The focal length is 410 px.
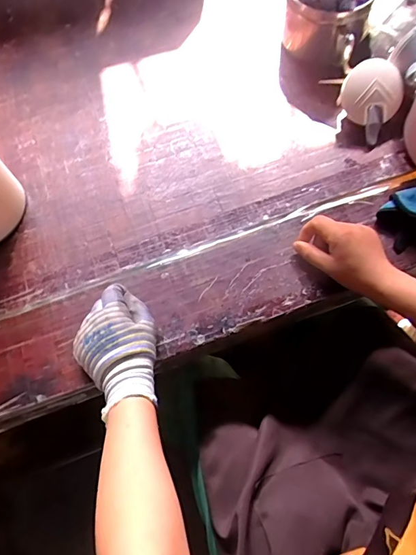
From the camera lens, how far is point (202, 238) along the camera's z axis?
1.856 feet

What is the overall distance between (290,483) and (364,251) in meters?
0.30

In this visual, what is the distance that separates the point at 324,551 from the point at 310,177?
46.6 centimetres

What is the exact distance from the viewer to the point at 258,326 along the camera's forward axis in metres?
0.52

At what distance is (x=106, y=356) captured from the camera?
1.501 feet

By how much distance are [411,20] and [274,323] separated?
0.47 metres

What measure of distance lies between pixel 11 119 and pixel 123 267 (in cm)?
34.2

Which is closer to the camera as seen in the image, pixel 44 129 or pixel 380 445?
pixel 380 445

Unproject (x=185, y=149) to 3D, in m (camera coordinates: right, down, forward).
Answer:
(-0.033, -0.188, 0.614)

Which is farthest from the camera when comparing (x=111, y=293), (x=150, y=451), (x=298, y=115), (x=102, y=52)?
(x=102, y=52)

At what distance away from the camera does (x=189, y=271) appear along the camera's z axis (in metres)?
0.55

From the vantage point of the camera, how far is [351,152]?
594mm

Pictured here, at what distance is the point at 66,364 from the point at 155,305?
0.13 m

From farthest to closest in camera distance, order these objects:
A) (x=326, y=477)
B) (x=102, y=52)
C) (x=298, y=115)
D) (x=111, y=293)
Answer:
(x=102, y=52) > (x=298, y=115) > (x=326, y=477) > (x=111, y=293)

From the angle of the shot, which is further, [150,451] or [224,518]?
[224,518]

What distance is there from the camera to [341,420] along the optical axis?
0.56 m

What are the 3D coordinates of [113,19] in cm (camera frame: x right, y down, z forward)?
(-16.6, -45.1, 72.9)

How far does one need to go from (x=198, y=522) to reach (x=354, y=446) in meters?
0.23

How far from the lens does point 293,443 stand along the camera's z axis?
0.55 metres

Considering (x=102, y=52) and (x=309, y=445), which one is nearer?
(x=309, y=445)

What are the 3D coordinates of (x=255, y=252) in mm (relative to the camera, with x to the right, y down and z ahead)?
(64, -33, 554)

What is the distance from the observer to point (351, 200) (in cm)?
57.2

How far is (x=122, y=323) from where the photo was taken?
462mm
